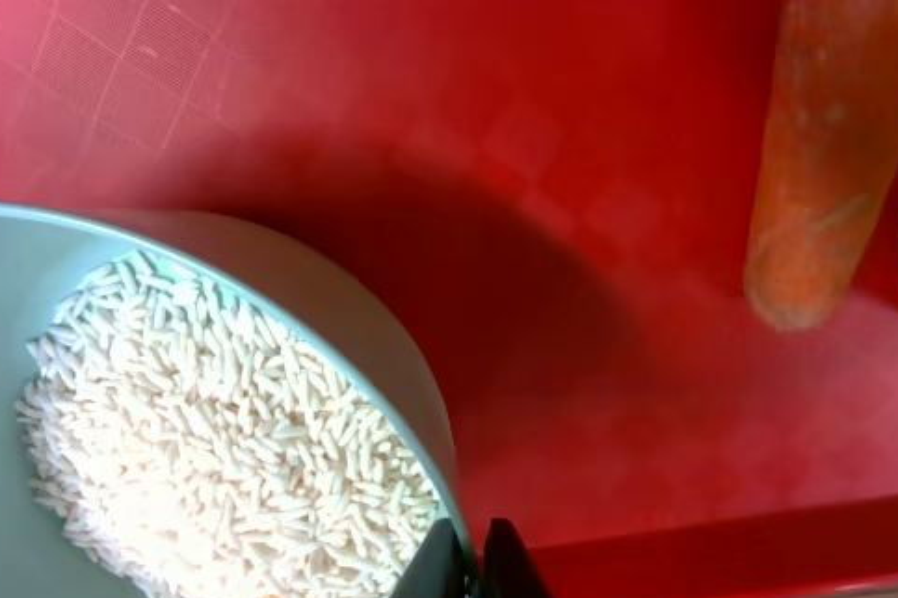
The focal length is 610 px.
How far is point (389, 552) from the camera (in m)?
0.12
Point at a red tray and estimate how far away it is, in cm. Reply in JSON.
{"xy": [501, 147], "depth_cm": 11.7}
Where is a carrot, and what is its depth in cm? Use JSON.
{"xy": [859, 52], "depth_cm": 8.9}
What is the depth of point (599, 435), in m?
0.14
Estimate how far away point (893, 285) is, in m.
0.13
